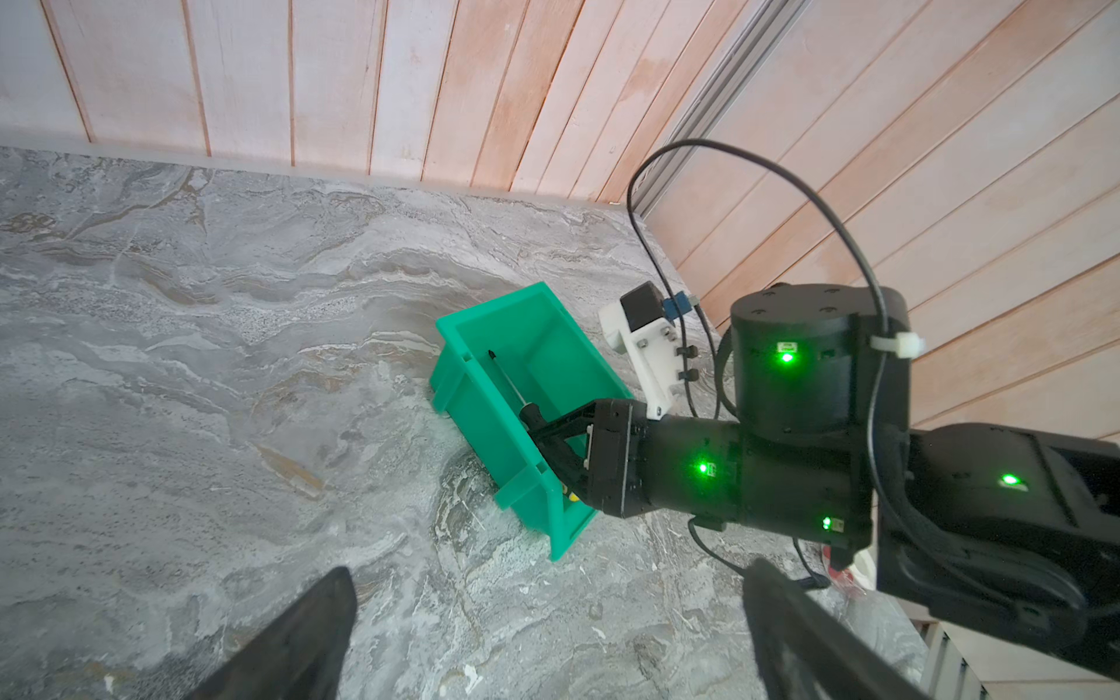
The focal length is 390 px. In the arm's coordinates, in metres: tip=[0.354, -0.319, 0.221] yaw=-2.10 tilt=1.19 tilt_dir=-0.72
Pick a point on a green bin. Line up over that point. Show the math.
Green bin: at (562, 375)
Spot straight below the gripper: (397, 654)
Gap right in the image: about 0.100 m
Gap up in the image: about 0.205 m
Image right, in the arm's axes = (cos(yaw), sin(yaw)) = (cos(-2.10), sin(-2.10)) = (-0.505, -0.863)
Image up, in the arm's axes = (-sin(yaw), cos(yaw)) = (0.863, -0.505)
Move = gap right * image right + gap up * image up = 0.100 * (-0.505, -0.863) + 0.205 * (0.863, -0.505) = (0.126, -0.190) m
Target = tip + move = (0.354, -0.319) + (0.126, -0.190) = (0.480, -0.509) m
Distance to move = sqrt(0.126^2 + (-0.190)^2) = 0.228 m
Lined up to begin with (within 0.02 m)? 0.228 >= 0.02, so no
